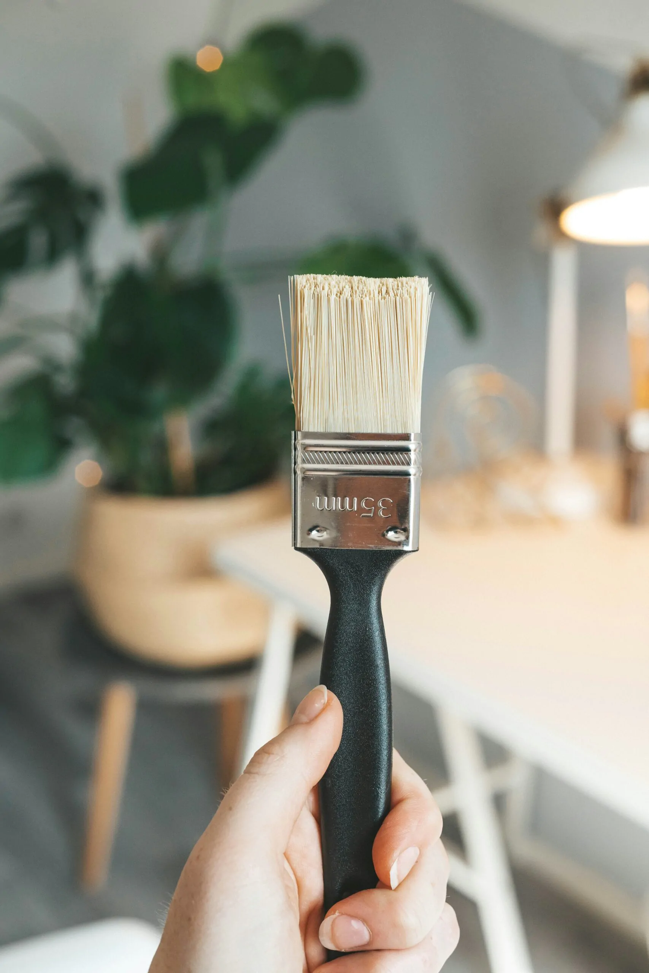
1. How far does the point at x=272, y=761 lie from the point of view of this shot, in mm?
332 millimetres
2. what is distance between the paintbrush at x=354, y=523 and the black brush handle at x=360, y=711
Use mm.
53 millimetres
3. Quick one: the point at x=505, y=652 or the paintbrush, which is farther out from the camera?
the point at x=505, y=652
